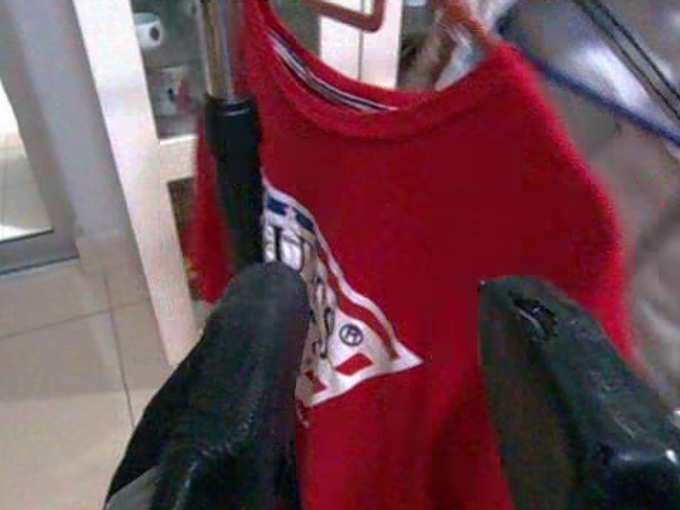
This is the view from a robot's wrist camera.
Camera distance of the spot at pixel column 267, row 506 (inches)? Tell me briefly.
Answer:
2.6 inches, roughly.
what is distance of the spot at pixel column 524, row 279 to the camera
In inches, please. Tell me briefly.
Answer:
Estimated at 3.6 inches.
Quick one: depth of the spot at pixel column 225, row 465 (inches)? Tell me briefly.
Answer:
Roughly 2.4 inches.
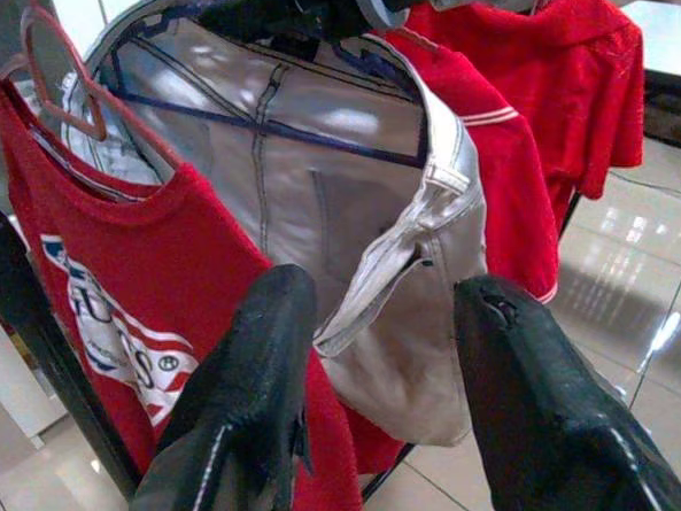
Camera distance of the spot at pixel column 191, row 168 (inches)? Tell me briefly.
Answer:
9.0 inches, roughly.
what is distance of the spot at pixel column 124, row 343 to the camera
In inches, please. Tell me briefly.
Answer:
Estimated at 14.9 inches.
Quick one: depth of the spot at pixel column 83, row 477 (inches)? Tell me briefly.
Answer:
Roughly 36.5 inches.
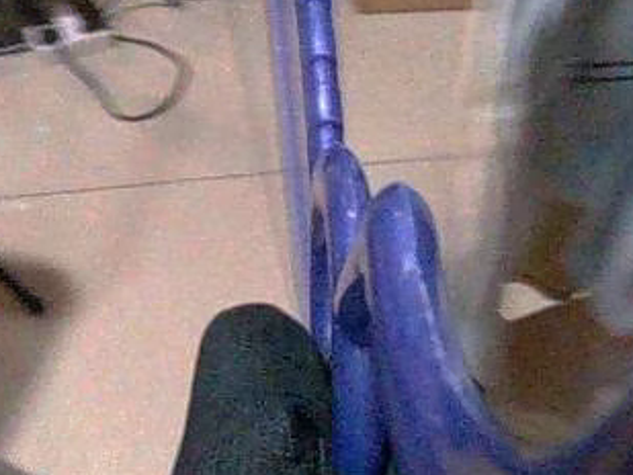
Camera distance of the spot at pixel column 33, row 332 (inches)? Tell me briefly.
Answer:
43.6 inches, roughly.
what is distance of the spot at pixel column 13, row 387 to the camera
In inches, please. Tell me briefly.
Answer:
Estimated at 41.7 inches.
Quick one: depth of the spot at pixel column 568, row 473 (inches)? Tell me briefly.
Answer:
Roughly 2.3 inches.
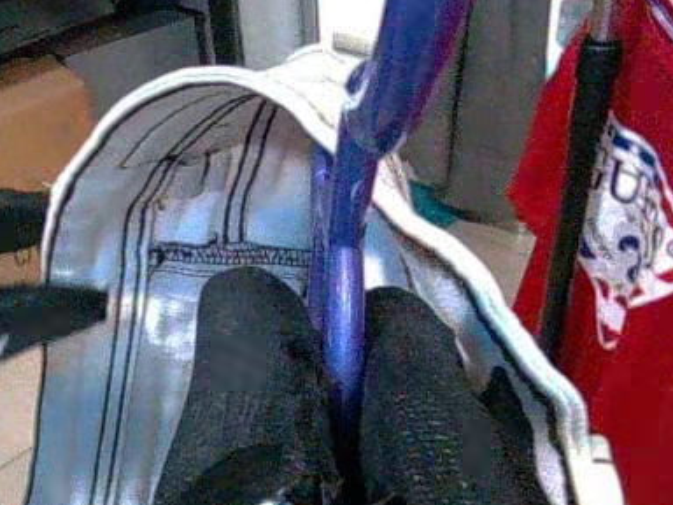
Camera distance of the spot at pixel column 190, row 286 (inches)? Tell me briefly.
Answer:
6.5 inches, roughly.
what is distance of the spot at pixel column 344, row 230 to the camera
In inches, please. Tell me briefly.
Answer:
Estimated at 3.4 inches.
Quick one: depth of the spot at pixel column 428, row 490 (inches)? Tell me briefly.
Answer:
Roughly 2.4 inches.
